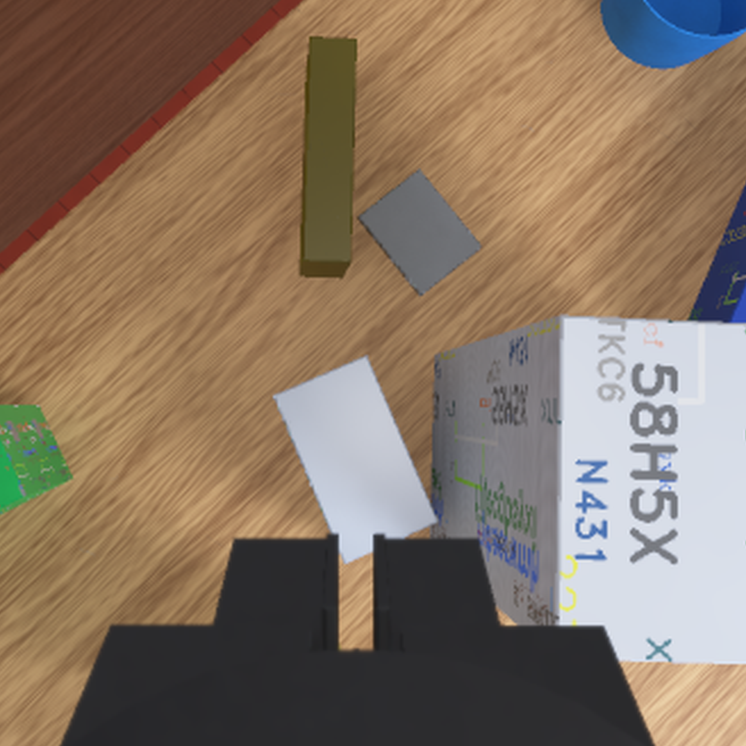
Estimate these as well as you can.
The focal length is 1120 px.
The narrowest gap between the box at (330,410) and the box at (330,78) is 4 cm.
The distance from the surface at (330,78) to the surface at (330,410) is 16 cm.
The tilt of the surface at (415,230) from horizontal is 0 deg.
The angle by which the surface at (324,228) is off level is 0 deg.
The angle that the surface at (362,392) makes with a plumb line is 90 deg.
